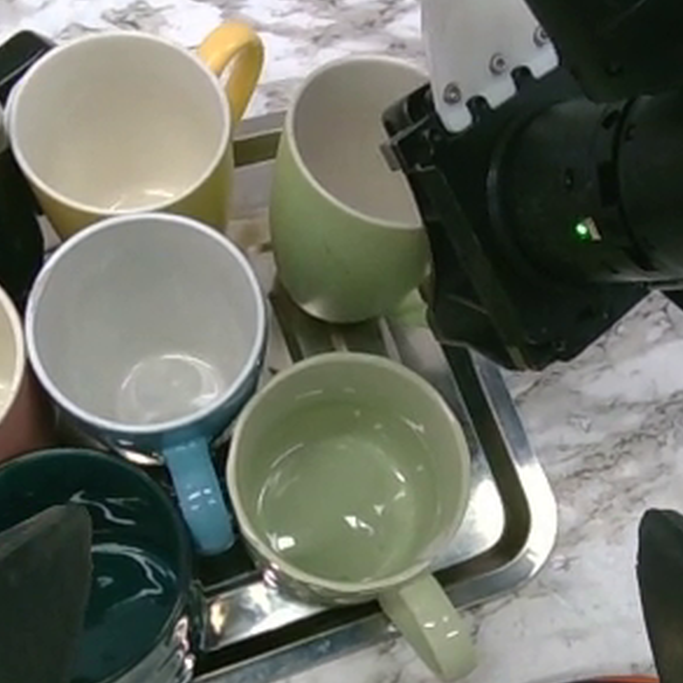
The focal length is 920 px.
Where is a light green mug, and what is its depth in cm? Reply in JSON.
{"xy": [342, 214], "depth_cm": 33.6}
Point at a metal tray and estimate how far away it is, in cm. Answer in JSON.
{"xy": [265, 637], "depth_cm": 38.9}
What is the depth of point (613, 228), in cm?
24.6
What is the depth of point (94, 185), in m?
0.354
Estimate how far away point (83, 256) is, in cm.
32.4
